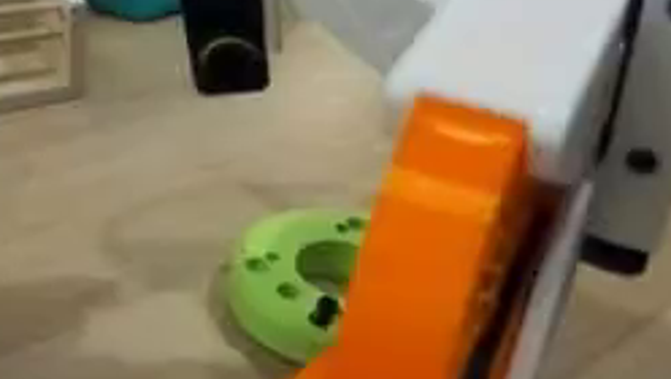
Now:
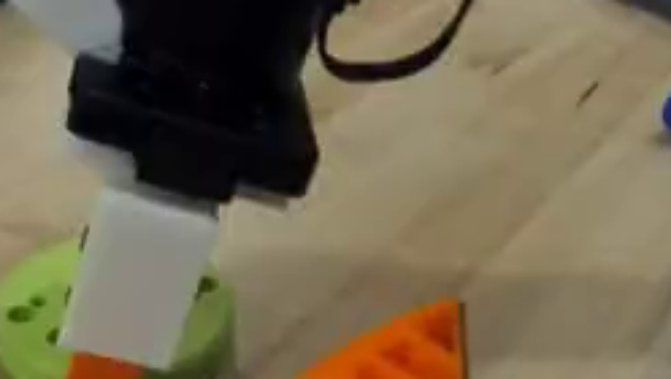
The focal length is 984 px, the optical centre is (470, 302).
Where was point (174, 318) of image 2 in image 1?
hidden
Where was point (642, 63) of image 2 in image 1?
out of view
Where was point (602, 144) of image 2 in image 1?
out of view
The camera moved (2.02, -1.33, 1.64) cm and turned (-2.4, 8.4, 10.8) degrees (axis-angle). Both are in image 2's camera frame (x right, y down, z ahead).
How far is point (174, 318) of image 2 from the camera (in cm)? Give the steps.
Match in image 1: hidden, so can't triangulate
Depth ≈ 29.3 cm
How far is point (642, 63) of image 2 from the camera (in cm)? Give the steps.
Match in image 1: out of view, so can't triangulate
Depth ≈ 73.5 cm
